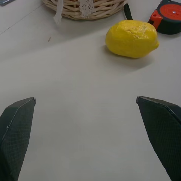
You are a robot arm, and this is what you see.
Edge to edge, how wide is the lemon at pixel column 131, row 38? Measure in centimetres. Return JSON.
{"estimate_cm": 5.3}

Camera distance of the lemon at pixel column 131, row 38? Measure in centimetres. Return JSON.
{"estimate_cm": 21.1}

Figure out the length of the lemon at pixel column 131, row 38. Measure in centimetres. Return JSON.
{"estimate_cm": 7.7}

